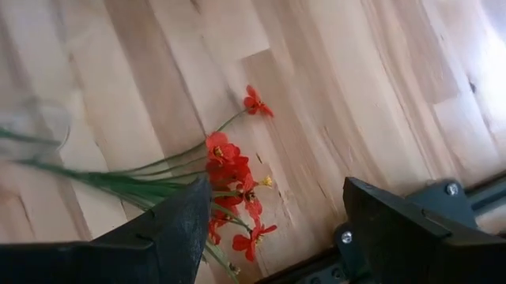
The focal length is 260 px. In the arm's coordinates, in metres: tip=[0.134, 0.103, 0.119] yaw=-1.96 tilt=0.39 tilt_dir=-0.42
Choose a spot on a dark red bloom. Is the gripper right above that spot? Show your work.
Dark red bloom: at (255, 106)
Where the gripper would land: (266, 165)
Error right in the image ≈ -0.011 m
Error up in the image ≈ 0.057 m
Image right, in the arm's axes = (cos(yaw), sin(yaw)) = (cos(-1.96), sin(-1.96)) = (-0.379, -0.925)
Image up, in the arm's axes = (-sin(yaw), cos(yaw)) = (0.925, -0.379)
Move = error right · image right + error up · image up = -0.011 · (-0.379, -0.925) + 0.057 · (0.925, -0.379) = (0.057, -0.011) m
New position = tip + move = (0.134, 0.103) + (0.057, -0.011) = (0.191, 0.092) m
Length of the move = √(0.057² + (-0.011)²) = 0.058 m
Lined up (within 0.02 m)? 0.058 ≥ 0.02, so no
